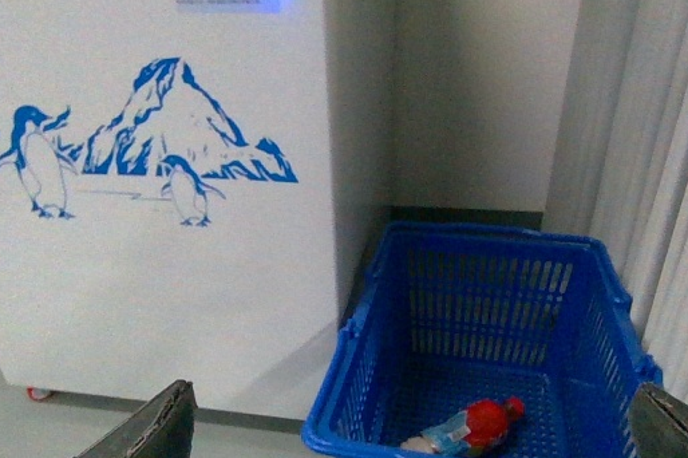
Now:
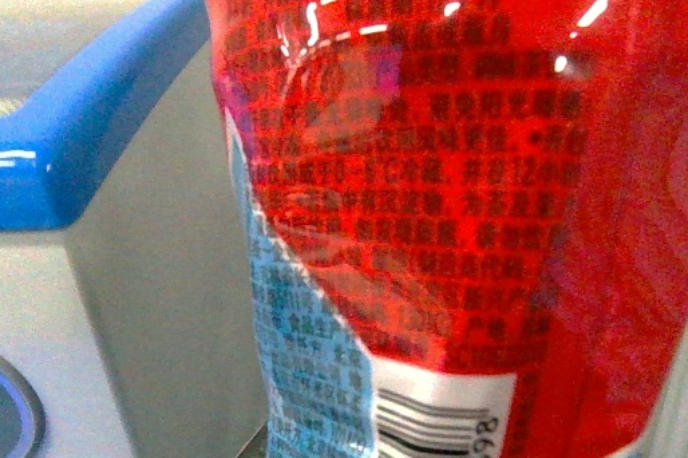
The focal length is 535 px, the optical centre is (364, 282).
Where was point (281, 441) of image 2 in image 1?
moved
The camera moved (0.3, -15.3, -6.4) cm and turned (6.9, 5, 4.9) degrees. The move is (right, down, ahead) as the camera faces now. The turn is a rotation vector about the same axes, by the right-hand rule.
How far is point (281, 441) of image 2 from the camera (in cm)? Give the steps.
In image 1: it moved, so can't triangulate
Depth by eye ≈ 6.8 cm
